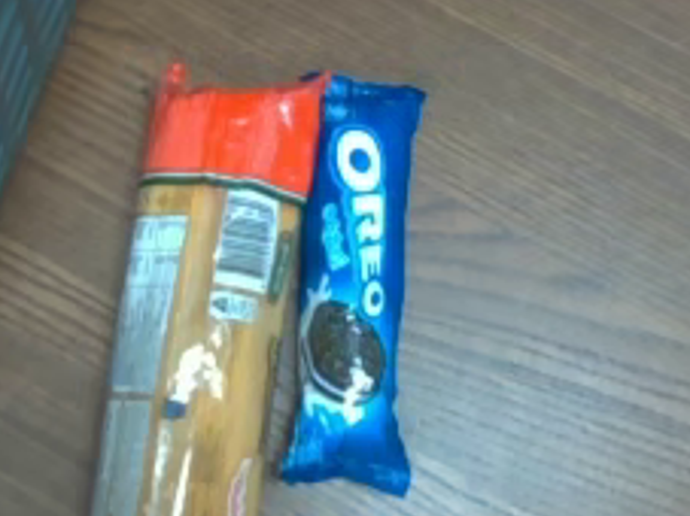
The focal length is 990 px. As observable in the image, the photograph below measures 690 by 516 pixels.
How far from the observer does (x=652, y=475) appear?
1.581ft

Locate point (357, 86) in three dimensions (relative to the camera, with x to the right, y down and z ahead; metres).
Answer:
(0.005, -0.082, 0.480)

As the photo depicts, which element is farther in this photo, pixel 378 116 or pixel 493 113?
pixel 493 113

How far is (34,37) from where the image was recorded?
1.315 ft

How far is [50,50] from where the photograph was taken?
0.44 meters

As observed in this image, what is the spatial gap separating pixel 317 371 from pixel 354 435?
3.3cm

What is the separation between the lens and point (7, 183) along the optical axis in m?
0.48

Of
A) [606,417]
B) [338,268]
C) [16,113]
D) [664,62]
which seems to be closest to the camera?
[16,113]

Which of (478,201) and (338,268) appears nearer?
(338,268)

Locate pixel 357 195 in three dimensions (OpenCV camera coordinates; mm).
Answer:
(5, -28, 452)

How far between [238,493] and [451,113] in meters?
0.22

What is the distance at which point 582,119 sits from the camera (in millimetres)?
515

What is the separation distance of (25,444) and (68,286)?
0.08 meters

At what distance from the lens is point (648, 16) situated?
20.91 inches

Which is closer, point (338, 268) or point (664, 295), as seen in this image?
point (338, 268)

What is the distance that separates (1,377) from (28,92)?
13.5 centimetres

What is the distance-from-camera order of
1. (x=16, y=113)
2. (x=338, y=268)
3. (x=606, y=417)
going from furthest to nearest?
(x=606, y=417) > (x=338, y=268) > (x=16, y=113)

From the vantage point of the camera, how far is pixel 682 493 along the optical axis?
481 mm

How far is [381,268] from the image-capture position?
0.45 m

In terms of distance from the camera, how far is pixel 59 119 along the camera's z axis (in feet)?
1.60

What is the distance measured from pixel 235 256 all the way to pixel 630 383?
0.680 ft

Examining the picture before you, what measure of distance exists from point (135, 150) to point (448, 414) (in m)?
0.20

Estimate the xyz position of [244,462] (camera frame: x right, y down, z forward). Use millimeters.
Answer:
(-44, 90, 430)
